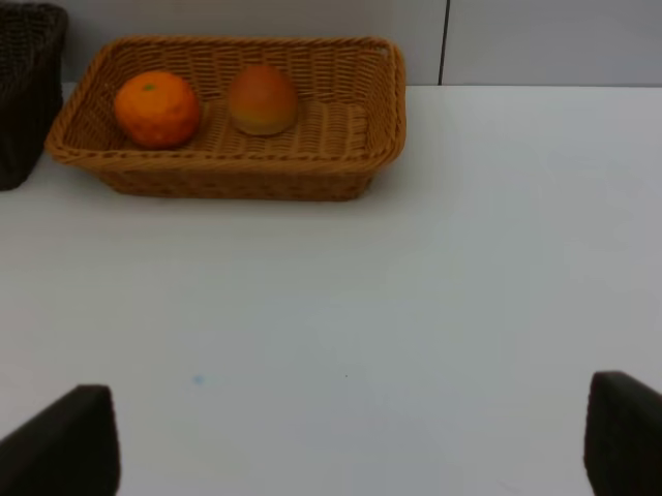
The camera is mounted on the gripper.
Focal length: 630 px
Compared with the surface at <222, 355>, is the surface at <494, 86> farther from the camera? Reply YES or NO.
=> YES.
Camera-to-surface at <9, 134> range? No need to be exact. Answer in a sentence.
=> Its depth is about 54 cm.
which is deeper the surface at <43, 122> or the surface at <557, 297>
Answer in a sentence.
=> That would be the surface at <43, 122>.
